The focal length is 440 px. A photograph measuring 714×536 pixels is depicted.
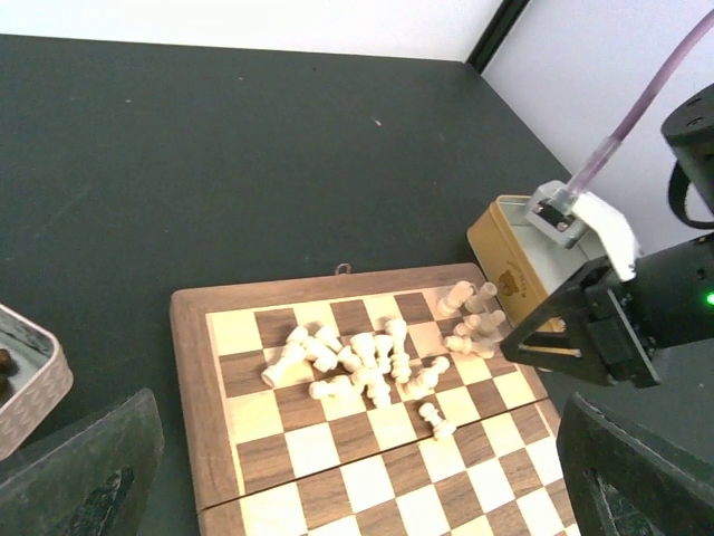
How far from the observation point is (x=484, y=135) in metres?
0.658

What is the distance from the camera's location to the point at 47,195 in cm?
33.9

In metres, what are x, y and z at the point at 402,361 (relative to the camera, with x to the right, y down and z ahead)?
(0.033, 0.067, 0.328)

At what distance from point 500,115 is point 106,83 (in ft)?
1.858

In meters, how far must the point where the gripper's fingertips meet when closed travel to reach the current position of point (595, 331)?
0.211

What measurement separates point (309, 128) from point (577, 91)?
18.45 inches

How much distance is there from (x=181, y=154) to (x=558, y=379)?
1.397 feet

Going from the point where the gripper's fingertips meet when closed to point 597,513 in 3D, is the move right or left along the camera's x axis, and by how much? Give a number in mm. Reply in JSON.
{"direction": "right", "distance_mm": 44}

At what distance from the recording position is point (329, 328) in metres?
0.320

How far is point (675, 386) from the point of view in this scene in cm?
49.4

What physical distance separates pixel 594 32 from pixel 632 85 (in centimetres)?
10.3

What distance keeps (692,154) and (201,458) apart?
0.302m

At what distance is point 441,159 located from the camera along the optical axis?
57.5 centimetres

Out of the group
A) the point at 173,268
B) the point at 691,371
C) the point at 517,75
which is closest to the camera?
the point at 173,268

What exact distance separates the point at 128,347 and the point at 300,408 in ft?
0.410

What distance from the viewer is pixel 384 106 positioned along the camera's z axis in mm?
597

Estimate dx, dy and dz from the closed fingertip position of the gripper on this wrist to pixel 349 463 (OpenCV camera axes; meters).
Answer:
(-0.007, 0.093, 0.190)

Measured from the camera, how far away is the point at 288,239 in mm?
403

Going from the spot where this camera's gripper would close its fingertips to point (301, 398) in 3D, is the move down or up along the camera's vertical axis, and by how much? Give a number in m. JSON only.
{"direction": "down", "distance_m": 0.053}

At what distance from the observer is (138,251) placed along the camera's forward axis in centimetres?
34.0

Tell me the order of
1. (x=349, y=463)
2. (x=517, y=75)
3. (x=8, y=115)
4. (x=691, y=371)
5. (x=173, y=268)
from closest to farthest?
(x=349, y=463), (x=173, y=268), (x=8, y=115), (x=691, y=371), (x=517, y=75)

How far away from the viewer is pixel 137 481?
0.086 m

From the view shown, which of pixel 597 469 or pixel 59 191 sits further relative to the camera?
pixel 59 191

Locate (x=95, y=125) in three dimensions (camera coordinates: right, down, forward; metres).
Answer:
(-0.240, -0.132, 0.395)

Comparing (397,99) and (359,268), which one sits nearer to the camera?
(359,268)

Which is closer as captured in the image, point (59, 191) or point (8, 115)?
point (59, 191)

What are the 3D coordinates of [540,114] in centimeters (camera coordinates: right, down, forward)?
(31.5, -27.1, 75.3)
